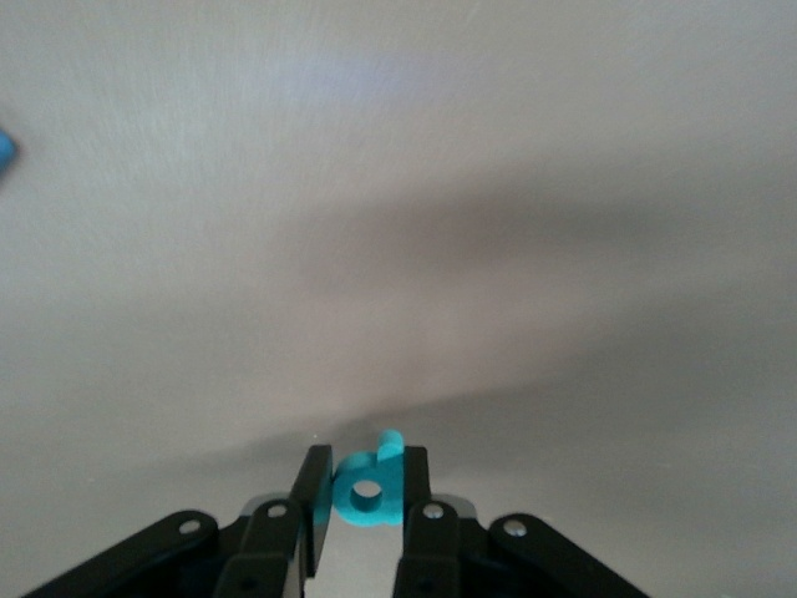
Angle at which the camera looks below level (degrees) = 75
